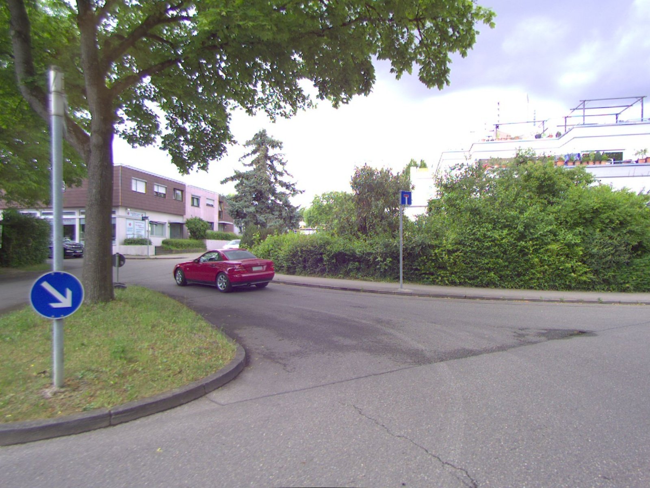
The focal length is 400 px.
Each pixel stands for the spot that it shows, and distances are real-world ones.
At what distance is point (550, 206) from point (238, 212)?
16547 mm

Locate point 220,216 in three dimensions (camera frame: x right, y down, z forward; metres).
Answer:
(-13.32, -3.35, 50.84)

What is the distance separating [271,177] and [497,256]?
16210mm

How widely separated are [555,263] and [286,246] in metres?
10.0

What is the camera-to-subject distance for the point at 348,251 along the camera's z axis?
15.3 metres

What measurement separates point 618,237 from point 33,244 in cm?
2501

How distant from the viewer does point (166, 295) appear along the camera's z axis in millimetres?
9899

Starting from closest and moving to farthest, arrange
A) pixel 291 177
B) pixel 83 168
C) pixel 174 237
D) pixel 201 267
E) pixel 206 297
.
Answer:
1. pixel 83 168
2. pixel 206 297
3. pixel 201 267
4. pixel 291 177
5. pixel 174 237

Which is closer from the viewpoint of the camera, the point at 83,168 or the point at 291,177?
the point at 83,168

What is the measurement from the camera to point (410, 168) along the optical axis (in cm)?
4158

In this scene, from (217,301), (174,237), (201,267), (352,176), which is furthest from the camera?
(174,237)

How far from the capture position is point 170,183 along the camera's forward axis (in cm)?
3921

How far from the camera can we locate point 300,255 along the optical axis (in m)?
16.5

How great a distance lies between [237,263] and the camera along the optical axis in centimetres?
1174

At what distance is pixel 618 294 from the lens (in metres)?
11.4

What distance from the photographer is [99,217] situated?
737cm

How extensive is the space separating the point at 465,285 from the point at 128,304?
9.63 m

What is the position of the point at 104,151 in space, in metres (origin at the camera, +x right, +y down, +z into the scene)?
(-4.15, -1.67, 7.49)

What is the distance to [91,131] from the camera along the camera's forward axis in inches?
288

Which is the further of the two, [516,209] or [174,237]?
[174,237]

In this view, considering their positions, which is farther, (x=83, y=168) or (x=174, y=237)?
(x=174, y=237)

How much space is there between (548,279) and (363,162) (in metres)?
8.26

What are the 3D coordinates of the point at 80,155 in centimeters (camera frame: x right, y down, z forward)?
(-455, -157, 742)
